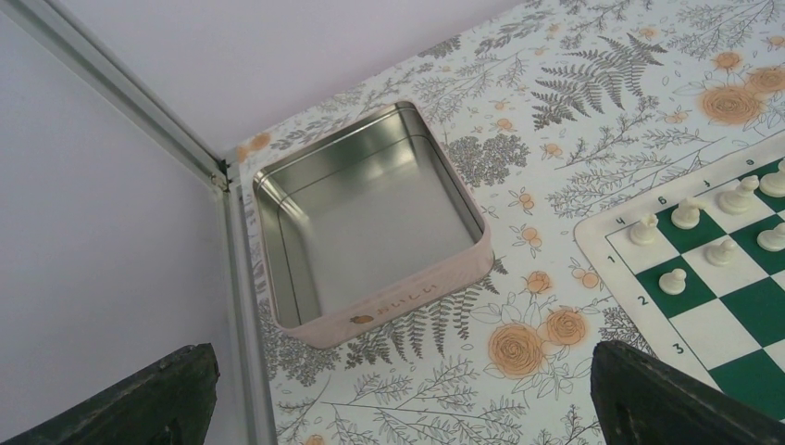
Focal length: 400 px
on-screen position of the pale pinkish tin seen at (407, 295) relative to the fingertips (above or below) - Above.
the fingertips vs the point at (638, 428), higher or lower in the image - Higher.
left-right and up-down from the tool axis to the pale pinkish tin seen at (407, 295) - Right: 0.01 m and down: 0.11 m.
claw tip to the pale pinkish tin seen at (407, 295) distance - 0.22 m.
